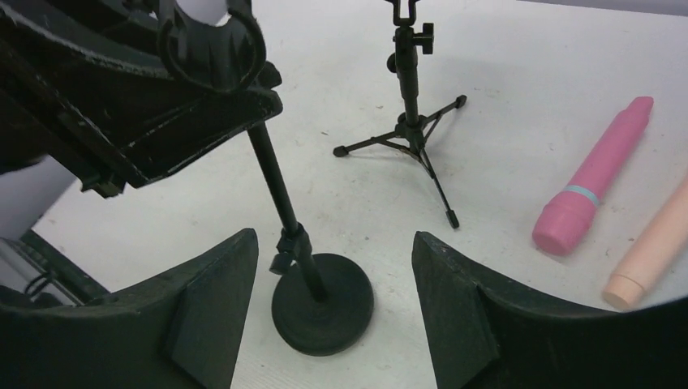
Question: Would a rightward sideways sweep of the gripper, in the camera's view, be the direction that could clip the glossy pink plastic microphone?
Answer: yes

Question: If the gripper visits the glossy pink plastic microphone and then comes home, is the outward part of the trip rightward as seen from the wrist camera?
Answer: yes

